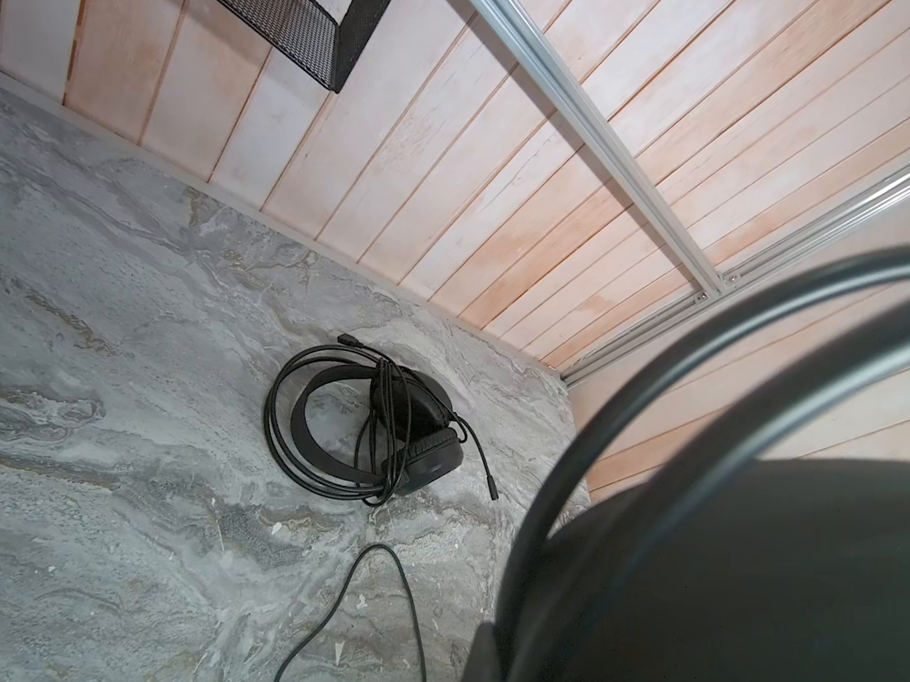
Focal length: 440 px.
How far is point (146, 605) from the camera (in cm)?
35.1
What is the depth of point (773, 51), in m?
0.549
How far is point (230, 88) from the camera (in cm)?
49.2
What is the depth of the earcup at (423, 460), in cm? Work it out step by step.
Real size: about 7.5 cm
Edges: (401, 472), (459, 443)
Size in pixels = sqrt((459 - 401)^2 + (472 - 443)^2) = 65 px
Depth = focal length * real size / size in pixels = 440 * 7.5 / 65 = 50.8 cm
